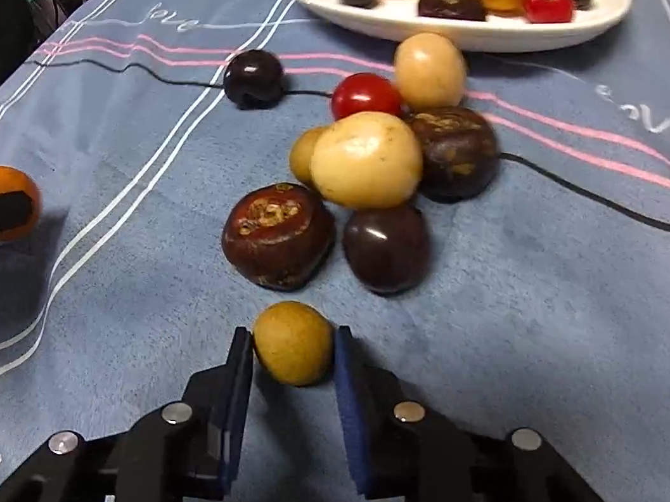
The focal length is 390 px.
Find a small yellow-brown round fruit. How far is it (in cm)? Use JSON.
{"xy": [294, 353], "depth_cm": 11.2}
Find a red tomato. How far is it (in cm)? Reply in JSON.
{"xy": [365, 96], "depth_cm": 15.6}
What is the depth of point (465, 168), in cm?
13.2
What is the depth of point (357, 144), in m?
0.122
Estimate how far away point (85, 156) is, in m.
0.231
